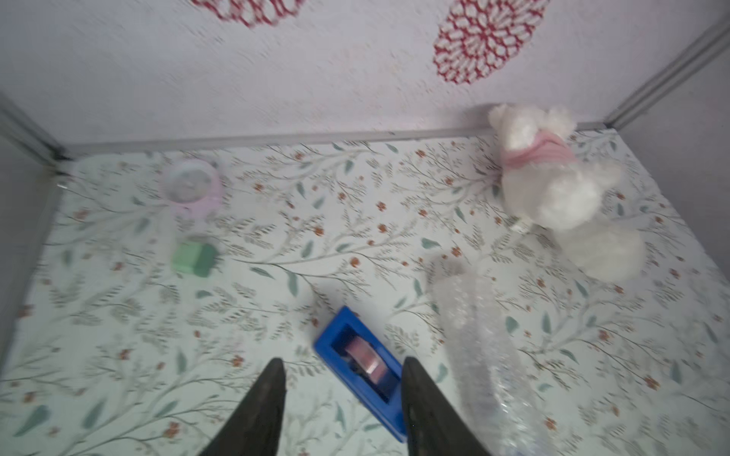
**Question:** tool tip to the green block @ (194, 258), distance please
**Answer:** The gap is 0.325 m.

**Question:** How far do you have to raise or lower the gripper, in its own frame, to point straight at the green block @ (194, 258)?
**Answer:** Move the gripper 0.105 m down.

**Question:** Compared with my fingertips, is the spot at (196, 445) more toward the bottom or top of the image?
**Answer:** The spot at (196, 445) is nearer the bottom of the image than the fingertips.

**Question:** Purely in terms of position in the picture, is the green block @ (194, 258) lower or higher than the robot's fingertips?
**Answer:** The green block @ (194, 258) is higher in the picture.

